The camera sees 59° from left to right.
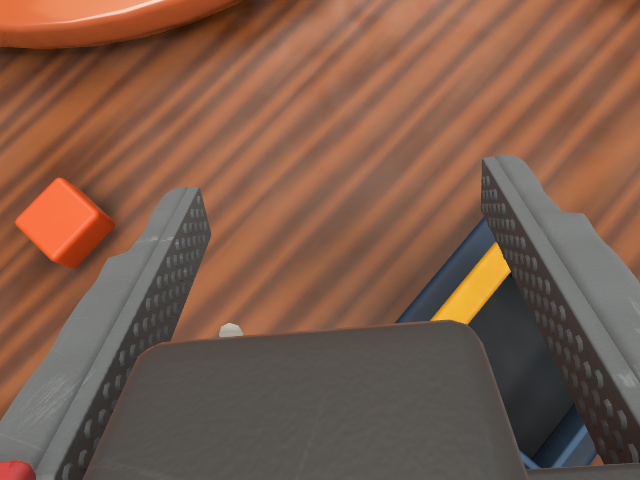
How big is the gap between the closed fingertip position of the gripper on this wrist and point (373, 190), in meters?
0.127

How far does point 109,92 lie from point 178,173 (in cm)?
6.8

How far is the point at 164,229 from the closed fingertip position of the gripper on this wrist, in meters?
0.052

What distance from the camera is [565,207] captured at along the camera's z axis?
0.279m

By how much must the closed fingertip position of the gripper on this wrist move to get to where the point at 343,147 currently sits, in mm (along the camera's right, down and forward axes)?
(6, -36, 133)

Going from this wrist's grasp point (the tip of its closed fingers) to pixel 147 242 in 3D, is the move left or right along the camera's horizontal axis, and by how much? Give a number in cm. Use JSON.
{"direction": "left", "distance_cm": 4.8}

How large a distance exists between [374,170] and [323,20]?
96mm

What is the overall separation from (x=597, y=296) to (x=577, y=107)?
0.734 ft

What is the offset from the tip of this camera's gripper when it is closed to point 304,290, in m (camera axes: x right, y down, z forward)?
(-0.014, 0.037, 0.114)

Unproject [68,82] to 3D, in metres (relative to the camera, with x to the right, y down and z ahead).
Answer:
(-0.146, -0.091, 0.330)

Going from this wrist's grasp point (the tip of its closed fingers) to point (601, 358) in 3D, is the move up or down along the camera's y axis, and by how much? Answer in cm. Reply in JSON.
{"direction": "down", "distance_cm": 3.1}

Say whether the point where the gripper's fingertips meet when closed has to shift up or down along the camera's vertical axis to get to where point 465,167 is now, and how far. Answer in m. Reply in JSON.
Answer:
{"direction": "up", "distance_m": 0.024}

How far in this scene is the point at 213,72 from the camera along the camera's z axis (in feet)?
1.055

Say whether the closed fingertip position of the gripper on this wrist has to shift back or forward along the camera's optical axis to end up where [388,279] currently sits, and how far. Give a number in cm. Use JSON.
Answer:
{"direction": "forward", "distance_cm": 11.1}

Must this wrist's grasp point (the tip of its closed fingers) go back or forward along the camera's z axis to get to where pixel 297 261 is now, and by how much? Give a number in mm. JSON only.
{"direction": "forward", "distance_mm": 119}

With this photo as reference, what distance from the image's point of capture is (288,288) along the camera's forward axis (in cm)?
28.4

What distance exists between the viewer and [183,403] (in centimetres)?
4.5

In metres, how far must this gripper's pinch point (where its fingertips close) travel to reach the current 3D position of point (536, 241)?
0.064

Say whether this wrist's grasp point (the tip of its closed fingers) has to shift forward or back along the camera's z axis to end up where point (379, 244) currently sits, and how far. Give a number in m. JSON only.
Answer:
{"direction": "forward", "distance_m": 0.116}

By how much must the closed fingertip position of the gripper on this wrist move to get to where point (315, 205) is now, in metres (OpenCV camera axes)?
(-0.008, -0.005, 0.126)
